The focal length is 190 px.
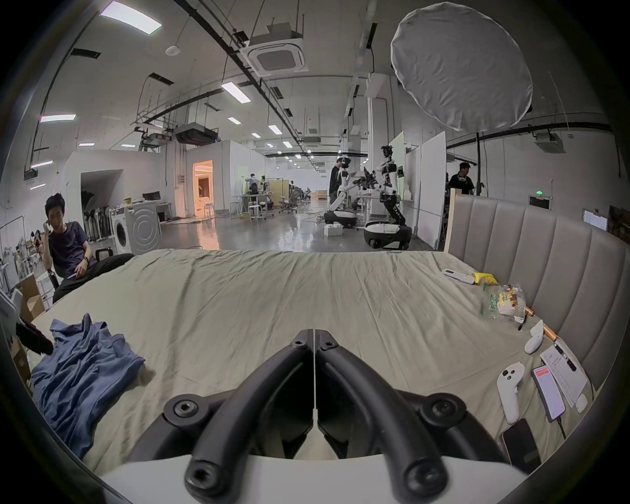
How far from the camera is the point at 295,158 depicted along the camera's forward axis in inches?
265.45

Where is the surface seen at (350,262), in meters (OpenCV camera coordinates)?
(0.156, 0.048, 0.823)

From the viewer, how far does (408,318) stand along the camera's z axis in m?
0.44

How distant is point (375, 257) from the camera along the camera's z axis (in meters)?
0.89

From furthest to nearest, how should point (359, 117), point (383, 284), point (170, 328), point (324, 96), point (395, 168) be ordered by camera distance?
1. point (359, 117)
2. point (324, 96)
3. point (395, 168)
4. point (383, 284)
5. point (170, 328)

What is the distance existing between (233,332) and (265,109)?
7813mm

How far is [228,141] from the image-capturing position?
19.246 ft

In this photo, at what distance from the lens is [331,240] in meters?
3.18

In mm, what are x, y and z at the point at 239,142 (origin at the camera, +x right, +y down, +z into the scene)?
(-3258, -4733, 6693)

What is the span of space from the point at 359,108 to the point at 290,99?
2657mm

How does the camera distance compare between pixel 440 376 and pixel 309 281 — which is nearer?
pixel 440 376

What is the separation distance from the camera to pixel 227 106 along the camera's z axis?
5141mm

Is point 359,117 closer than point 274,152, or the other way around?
point 359,117

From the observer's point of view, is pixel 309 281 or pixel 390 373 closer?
pixel 390 373

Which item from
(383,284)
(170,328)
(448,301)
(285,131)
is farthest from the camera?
(285,131)

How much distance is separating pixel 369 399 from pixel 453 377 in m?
0.37

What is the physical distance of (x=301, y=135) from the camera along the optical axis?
279.76 inches

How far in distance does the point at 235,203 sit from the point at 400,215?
6004 mm

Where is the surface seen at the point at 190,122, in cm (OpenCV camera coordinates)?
(-474.2, -492.2, 484.0)

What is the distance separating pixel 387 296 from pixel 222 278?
596mm

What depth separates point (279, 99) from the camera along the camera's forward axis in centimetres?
559.6

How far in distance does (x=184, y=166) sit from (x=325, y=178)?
19.322 feet

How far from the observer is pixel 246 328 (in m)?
0.41
